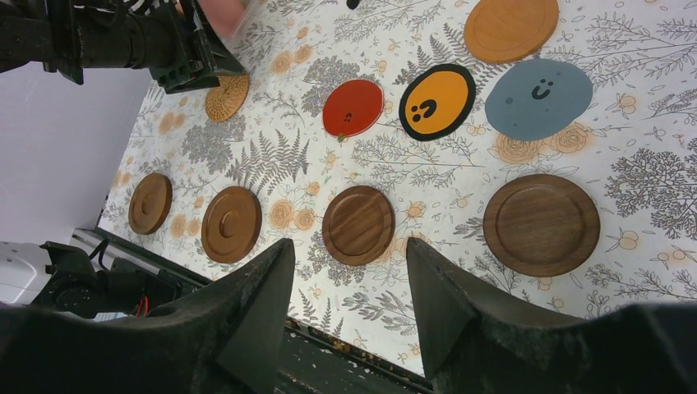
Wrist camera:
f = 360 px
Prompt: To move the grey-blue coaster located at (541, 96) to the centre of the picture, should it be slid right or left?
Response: Left

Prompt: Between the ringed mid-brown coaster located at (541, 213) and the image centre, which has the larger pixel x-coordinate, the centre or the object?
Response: The object

